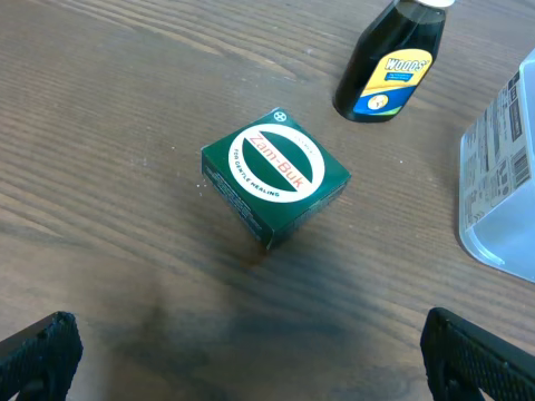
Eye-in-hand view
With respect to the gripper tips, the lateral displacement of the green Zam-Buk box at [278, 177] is 2 cm right.
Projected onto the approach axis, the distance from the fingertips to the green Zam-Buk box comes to 12 cm.
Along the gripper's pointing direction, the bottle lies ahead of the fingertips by 17 cm.
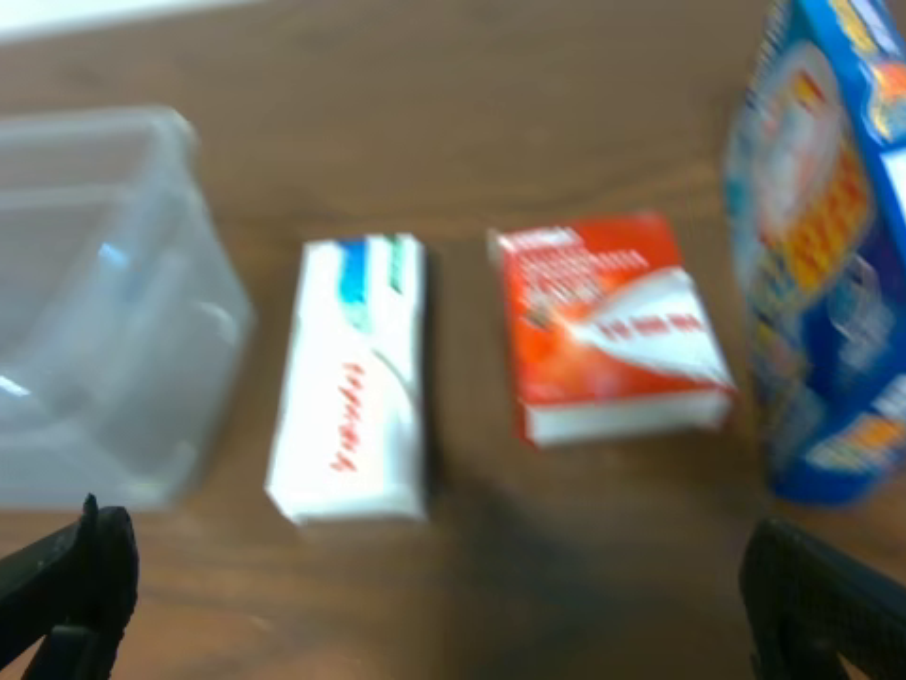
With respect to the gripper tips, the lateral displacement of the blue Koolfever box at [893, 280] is 10 cm right.
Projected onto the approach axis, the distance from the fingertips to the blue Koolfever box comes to 6 cm.
